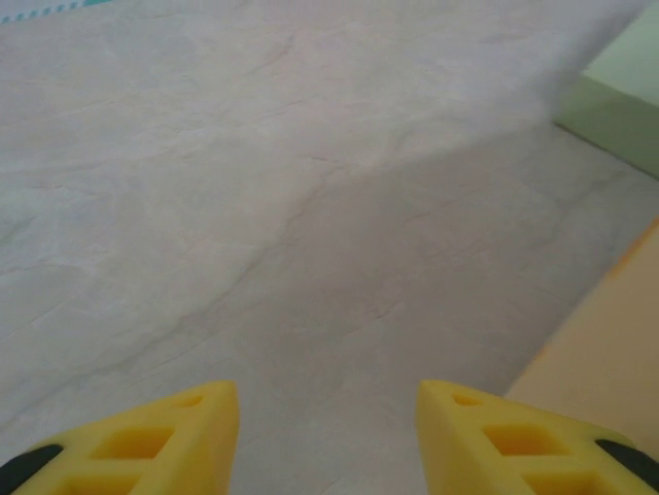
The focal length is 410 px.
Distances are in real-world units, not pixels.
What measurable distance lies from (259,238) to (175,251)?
5.0cm

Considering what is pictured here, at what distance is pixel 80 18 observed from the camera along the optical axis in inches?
14.32

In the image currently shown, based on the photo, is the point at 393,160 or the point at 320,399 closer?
the point at 320,399

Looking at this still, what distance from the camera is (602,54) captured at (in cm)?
25.3

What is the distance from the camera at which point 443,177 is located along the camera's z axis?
10.23 inches

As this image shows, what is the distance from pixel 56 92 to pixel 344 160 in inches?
9.33

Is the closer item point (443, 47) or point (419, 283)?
point (419, 283)

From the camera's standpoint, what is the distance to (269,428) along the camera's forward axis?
19.0 cm

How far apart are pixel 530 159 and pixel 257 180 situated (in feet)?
0.591

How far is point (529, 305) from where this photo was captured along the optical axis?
21.5cm

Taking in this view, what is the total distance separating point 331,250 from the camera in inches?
9.30

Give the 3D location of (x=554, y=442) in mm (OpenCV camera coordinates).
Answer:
(37, 31, 65)

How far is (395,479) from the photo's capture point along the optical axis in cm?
17.8

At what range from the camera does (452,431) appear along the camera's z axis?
6.9 centimetres

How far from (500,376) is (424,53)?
0.830 ft

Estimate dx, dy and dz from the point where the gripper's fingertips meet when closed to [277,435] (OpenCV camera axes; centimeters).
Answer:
(-2.2, 5.2, 9.6)

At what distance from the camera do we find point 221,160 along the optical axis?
0.898ft

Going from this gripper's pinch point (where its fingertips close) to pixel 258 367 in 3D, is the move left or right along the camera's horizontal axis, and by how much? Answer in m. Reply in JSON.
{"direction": "left", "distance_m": 0.033}

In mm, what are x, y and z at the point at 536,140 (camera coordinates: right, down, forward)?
(145, -73, 273)

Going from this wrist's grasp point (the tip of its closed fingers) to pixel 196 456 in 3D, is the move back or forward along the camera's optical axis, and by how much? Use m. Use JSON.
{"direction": "back", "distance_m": 0.027}

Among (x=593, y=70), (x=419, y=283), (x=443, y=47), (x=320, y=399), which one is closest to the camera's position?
(x=320, y=399)

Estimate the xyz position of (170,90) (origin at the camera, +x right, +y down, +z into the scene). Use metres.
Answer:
(-0.118, -0.122, 0.310)

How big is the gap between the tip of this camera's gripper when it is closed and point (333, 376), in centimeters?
11.2

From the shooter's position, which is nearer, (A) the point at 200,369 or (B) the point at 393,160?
(A) the point at 200,369

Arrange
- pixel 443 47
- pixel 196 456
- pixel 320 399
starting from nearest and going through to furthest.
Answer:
pixel 196 456 → pixel 320 399 → pixel 443 47

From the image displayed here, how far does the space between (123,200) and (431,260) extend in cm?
19.7

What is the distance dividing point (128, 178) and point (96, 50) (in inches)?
6.07
